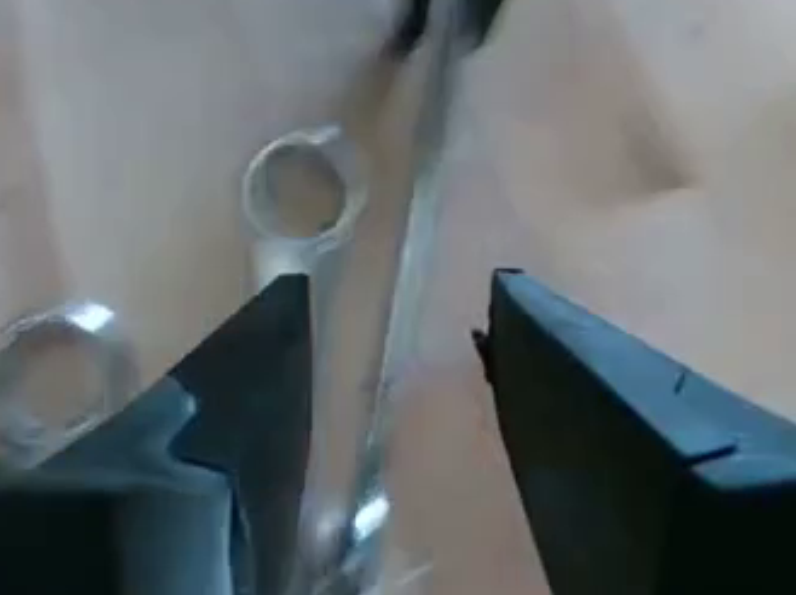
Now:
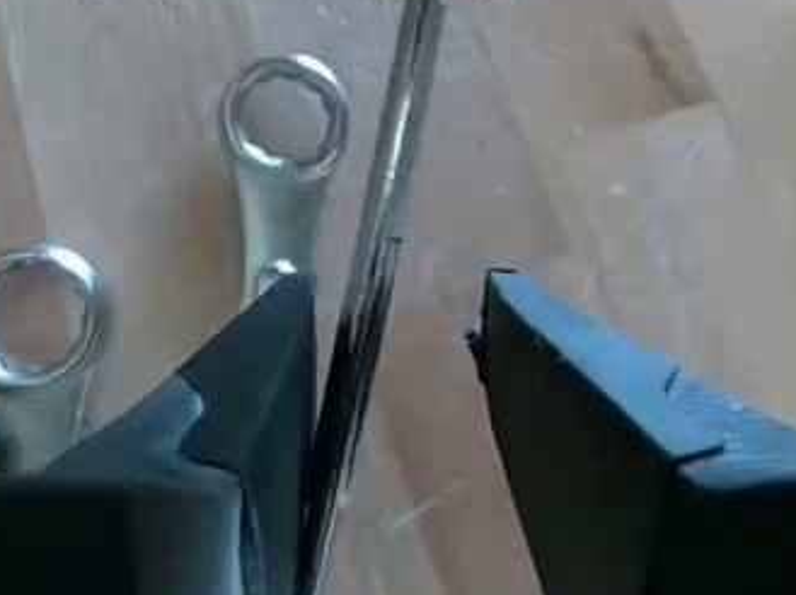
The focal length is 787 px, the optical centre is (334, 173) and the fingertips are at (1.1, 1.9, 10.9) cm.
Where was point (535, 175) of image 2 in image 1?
[528, 253]
